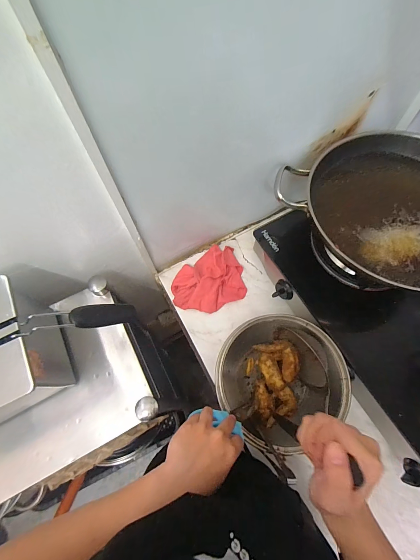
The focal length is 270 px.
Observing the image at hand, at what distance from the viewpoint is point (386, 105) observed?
603 millimetres

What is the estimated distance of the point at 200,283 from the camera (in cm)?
63.2

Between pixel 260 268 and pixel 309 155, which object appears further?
pixel 260 268

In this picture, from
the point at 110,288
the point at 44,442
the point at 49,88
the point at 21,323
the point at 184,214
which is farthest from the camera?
the point at 184,214

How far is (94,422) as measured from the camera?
45.9 cm

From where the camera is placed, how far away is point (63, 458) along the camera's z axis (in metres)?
0.44

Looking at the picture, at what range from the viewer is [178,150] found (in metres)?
0.57

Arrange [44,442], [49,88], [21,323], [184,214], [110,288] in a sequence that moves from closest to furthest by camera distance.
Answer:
[49,88]
[21,323]
[44,442]
[110,288]
[184,214]

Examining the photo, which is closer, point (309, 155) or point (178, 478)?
point (178, 478)

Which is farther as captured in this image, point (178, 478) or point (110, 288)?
point (110, 288)

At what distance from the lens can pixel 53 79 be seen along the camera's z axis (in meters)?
0.26

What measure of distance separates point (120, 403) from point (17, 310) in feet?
0.74

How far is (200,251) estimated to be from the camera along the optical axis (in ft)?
2.35

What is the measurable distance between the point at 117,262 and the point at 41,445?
35.3cm

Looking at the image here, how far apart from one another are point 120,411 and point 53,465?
12.5 centimetres

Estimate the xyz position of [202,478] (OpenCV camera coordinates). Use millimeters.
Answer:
(-8, 220, 297)

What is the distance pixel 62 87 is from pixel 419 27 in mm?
656

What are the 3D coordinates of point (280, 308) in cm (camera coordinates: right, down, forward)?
(16.6, 6.7, 62.8)

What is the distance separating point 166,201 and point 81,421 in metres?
0.46

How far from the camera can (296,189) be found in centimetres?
64.9

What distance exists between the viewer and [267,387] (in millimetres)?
527

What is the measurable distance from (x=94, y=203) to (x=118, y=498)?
389 millimetres

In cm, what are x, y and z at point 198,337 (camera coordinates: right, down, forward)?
(-2.6, 13.2, 61.8)
